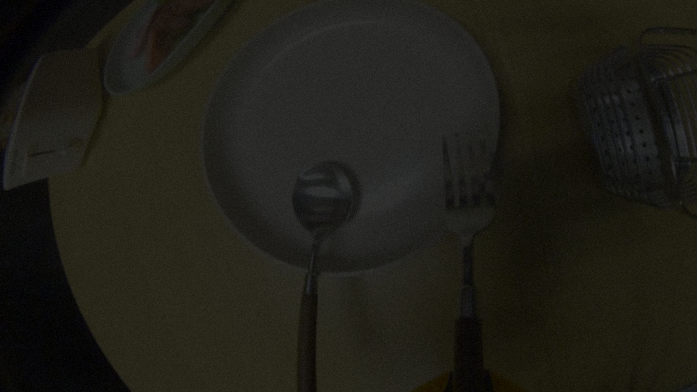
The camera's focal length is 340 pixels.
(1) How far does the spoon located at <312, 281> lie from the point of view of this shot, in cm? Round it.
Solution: about 21 cm
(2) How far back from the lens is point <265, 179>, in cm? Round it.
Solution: about 26 cm
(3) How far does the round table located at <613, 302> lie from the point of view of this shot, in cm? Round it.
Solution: about 18 cm
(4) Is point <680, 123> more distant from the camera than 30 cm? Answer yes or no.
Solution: no
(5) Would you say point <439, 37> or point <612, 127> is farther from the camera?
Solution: point <439, 37>
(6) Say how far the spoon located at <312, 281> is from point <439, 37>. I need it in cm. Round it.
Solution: about 20 cm
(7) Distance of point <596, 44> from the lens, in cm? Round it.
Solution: about 18 cm
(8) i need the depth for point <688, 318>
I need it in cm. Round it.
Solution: about 15 cm
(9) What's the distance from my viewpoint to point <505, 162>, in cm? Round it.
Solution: about 21 cm
